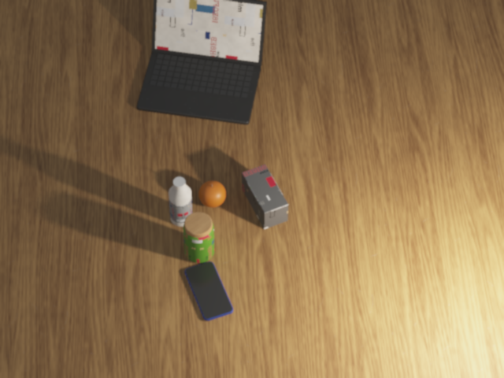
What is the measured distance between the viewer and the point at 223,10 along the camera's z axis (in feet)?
12.60

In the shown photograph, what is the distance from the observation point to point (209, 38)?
153.06 inches

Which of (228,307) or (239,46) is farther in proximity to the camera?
(239,46)

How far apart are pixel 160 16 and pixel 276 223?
26.84 inches

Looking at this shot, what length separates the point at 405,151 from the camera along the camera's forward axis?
375.2 centimetres

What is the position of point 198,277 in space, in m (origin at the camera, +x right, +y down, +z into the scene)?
(-0.131, 0.215, 3.514)

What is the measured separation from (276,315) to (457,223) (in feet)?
1.73

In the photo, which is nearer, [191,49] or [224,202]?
[224,202]

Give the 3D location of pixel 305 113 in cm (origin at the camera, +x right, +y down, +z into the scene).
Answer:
(14.0, -20.0, 382.5)

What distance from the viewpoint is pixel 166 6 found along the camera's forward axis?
386.0 centimetres

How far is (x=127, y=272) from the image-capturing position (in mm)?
3532

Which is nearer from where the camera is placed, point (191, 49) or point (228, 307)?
point (228, 307)

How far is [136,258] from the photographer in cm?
355.5

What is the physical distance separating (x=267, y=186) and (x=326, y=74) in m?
0.46

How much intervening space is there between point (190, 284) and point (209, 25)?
761 millimetres

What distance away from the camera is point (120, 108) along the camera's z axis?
150.84 inches

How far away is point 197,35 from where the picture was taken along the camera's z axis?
388.8cm
